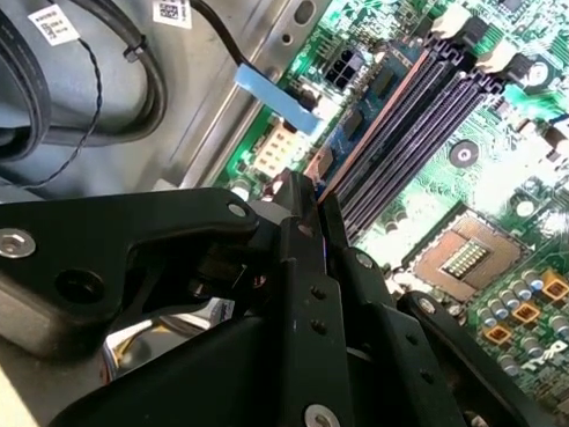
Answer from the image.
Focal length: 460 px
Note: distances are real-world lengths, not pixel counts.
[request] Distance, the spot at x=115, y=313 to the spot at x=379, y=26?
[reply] Looks like 14.0 centimetres.
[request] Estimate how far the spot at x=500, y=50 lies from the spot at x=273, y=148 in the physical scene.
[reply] roughly 8.6 centimetres
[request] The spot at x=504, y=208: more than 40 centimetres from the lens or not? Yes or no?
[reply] No
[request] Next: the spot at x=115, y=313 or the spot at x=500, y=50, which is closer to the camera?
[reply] The spot at x=115, y=313, I think.
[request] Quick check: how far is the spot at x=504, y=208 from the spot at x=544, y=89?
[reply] Straight line: 5.3 centimetres.
